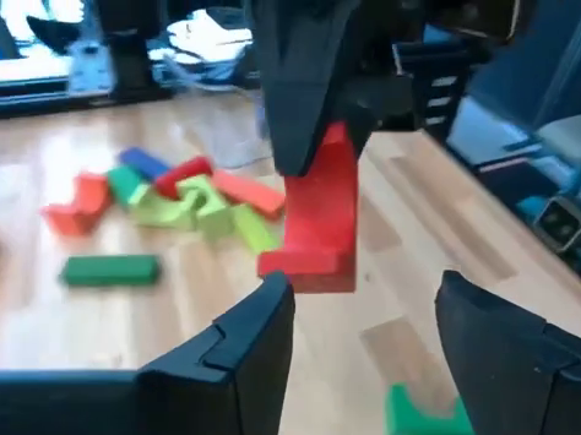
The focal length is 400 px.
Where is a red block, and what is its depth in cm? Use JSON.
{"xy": [196, 167], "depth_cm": 42.5}
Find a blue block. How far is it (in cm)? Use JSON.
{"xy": [150, 167], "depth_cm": 43.5}
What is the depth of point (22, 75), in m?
0.548
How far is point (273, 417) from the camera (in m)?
0.083
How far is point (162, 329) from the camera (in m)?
0.316
